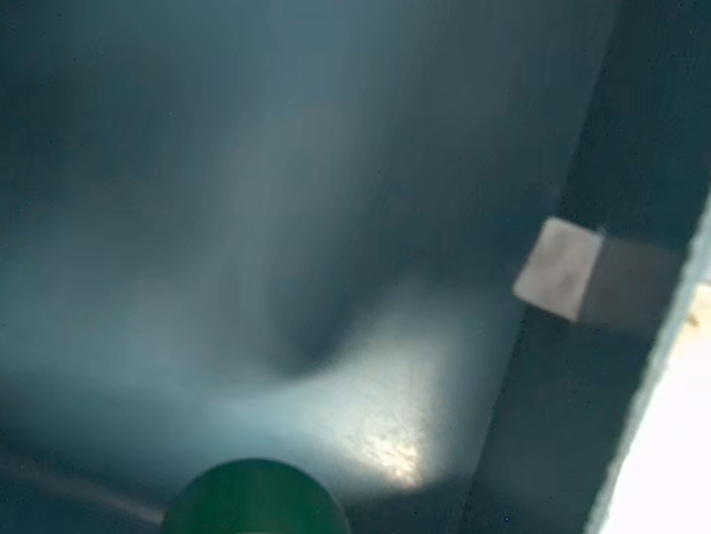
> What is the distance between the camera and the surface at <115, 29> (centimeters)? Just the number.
14.4
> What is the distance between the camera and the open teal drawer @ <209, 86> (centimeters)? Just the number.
14.6
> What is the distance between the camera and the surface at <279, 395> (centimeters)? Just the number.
15.9
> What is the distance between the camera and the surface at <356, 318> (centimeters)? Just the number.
15.4
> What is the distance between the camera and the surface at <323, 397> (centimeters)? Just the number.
15.9
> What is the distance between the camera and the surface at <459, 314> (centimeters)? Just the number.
15.2
